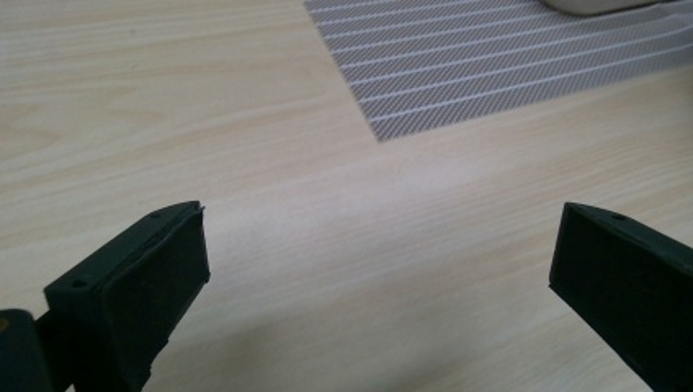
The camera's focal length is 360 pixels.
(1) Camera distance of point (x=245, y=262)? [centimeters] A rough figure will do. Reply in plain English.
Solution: The depth is 12 cm.
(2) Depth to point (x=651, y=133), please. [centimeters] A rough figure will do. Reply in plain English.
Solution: I'd estimate 17 cm.
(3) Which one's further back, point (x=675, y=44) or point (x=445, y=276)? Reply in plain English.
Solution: Point (x=675, y=44), it's more distant.
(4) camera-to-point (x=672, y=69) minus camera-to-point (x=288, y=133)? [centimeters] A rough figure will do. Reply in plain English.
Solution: 4 cm farther.
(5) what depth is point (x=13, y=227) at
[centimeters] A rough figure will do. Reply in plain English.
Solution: 12 cm or so.
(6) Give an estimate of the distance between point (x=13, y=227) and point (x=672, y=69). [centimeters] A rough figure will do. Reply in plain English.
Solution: Roughly 32 cm in a straight line.
